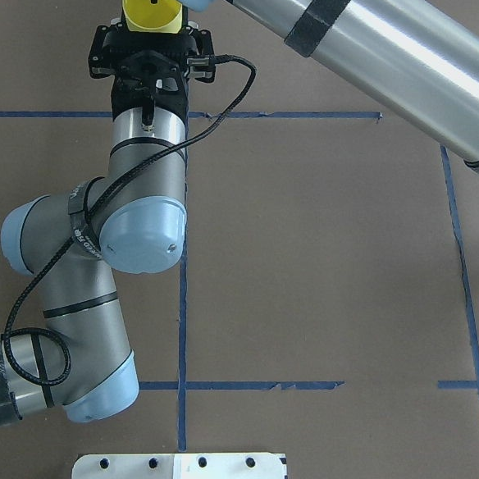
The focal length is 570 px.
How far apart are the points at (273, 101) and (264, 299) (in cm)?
31.2
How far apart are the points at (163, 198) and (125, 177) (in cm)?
4.1
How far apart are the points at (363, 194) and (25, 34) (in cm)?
59.9
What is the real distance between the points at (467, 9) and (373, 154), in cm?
32.9
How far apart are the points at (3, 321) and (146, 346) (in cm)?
19.9
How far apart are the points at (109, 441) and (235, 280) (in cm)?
26.6
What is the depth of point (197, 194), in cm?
85.3
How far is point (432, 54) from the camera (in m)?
0.385
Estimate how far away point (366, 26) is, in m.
0.391
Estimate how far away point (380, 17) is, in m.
0.384
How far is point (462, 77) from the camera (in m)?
0.385
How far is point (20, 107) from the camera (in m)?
0.899
